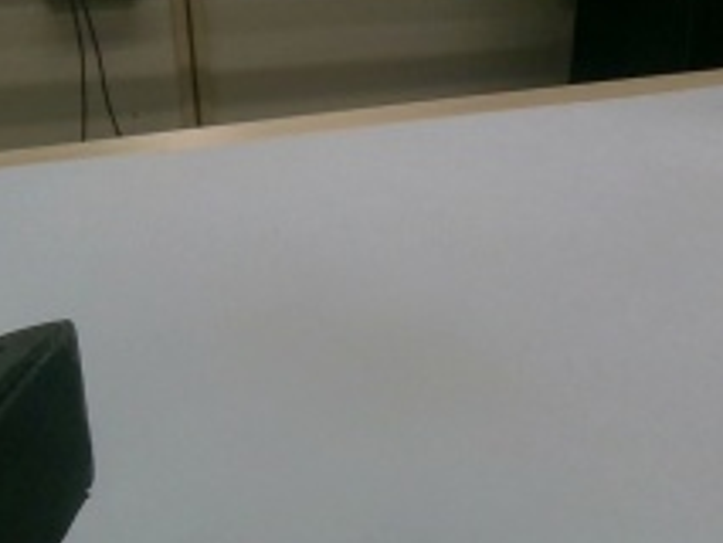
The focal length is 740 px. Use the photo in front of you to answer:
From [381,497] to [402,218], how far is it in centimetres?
18.3

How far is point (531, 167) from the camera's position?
1.414ft

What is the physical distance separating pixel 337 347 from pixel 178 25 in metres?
1.352

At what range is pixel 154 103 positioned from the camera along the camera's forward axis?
1.514 metres

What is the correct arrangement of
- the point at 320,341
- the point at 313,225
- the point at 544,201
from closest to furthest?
the point at 320,341 → the point at 313,225 → the point at 544,201

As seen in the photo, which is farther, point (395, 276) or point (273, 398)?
point (395, 276)

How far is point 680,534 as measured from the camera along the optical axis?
0.198 metres

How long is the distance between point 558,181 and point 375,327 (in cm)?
18.3

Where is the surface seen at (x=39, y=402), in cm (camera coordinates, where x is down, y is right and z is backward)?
(1.4, -3.5, -8.0)

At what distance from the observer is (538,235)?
35.3 cm

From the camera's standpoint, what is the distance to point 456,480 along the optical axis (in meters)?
0.215

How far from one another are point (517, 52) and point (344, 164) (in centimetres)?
160.7

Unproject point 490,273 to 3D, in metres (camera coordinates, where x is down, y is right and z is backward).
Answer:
(0.001, 0.056, -0.322)

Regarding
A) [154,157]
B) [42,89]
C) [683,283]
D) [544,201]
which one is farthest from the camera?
[42,89]

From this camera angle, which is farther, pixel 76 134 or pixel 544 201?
pixel 76 134

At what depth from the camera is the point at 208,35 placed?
4.956 ft

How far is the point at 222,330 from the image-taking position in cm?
27.9

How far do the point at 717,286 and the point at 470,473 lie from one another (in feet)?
0.544

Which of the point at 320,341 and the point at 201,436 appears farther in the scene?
the point at 320,341

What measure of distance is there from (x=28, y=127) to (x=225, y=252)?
1.242 meters

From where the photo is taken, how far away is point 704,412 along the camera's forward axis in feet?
0.798

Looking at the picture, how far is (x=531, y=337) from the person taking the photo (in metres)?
0.279

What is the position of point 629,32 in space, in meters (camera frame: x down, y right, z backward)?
(-0.464, 0.521, -1.448)
